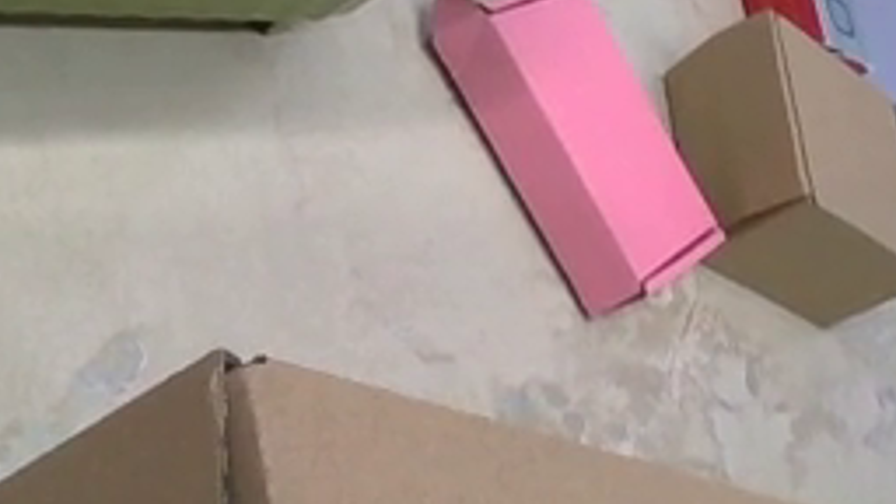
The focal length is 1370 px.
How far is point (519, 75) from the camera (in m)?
0.519
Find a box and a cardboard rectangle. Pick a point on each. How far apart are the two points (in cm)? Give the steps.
Box: pixel (796, 145), depth ≈ 57.9 cm
Cardboard rectangle: pixel (547, 82), depth ≈ 52.8 cm
Gap across the image ≈ 11.4 cm
Depth gap = 57.9 - 52.8 = 5.1 cm
Total distance = √(gap across the image² + depth gap²) = √(11.4² + 5.1²) = 12.5 cm
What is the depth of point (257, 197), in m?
0.437
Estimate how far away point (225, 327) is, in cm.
40.8
